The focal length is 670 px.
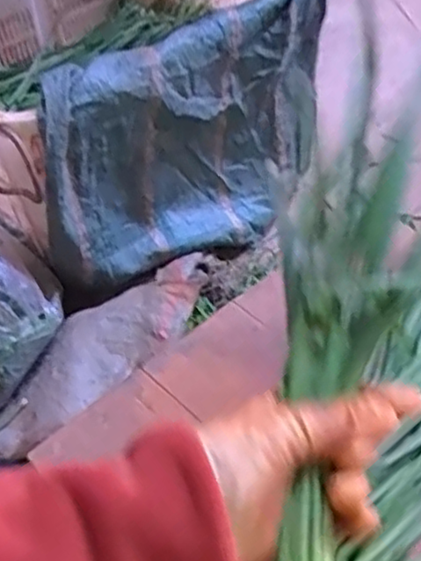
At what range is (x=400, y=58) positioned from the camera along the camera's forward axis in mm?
1863

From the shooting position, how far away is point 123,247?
3.361 feet

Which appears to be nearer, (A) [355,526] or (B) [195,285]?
(A) [355,526]

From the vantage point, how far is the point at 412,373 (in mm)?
525

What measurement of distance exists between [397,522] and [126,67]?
2.208ft

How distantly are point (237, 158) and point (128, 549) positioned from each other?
884mm

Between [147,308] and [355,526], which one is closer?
[355,526]

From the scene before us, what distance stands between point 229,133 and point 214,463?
2.744 ft

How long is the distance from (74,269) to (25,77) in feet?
1.406

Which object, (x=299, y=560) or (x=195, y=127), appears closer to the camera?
(x=299, y=560)

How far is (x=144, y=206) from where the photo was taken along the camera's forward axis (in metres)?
1.025

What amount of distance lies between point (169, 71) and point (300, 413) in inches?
27.97

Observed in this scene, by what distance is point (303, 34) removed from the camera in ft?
3.490

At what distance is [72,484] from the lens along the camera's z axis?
278 mm

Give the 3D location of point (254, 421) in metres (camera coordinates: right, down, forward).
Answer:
(0.020, 0.064, 0.300)

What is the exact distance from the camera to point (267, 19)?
1014mm

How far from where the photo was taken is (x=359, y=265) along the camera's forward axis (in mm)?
370

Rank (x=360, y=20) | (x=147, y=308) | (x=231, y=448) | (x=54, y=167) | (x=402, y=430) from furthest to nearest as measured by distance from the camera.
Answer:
1. (x=360, y=20)
2. (x=147, y=308)
3. (x=54, y=167)
4. (x=402, y=430)
5. (x=231, y=448)

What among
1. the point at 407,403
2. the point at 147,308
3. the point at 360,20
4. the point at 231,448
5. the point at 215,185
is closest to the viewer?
the point at 231,448

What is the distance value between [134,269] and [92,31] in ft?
1.858

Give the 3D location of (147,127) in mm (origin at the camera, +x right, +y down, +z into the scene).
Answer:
(-87, -207, 943)

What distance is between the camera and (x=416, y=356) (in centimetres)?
54.5

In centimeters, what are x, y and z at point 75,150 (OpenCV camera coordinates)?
(-17.3, -16.3, 86.9)
